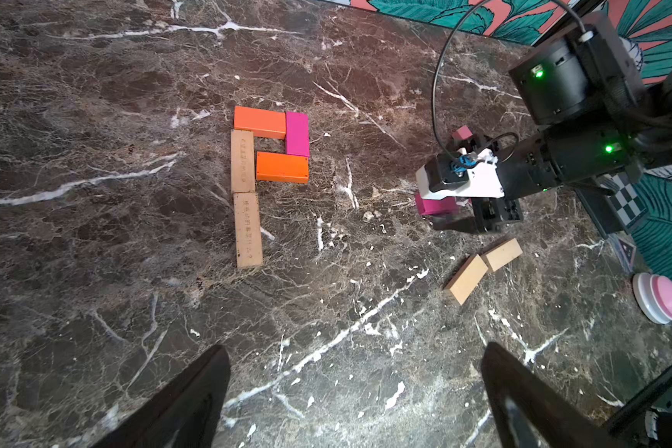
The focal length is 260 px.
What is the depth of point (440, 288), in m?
0.35
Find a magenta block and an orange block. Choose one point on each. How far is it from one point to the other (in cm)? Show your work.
Magenta block: pixel (296, 137), depth ≈ 32.9 cm
Orange block: pixel (278, 167), depth ≈ 30.7 cm
Gap in the image plane ≈ 4.3 cm
Depth gap = 32.9 - 30.7 = 2.2 cm
Distance = √(gap in the image plane² + depth gap²) = √(4.3² + 2.2²) = 4.8 cm
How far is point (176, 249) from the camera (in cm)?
25.6
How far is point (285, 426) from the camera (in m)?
0.24
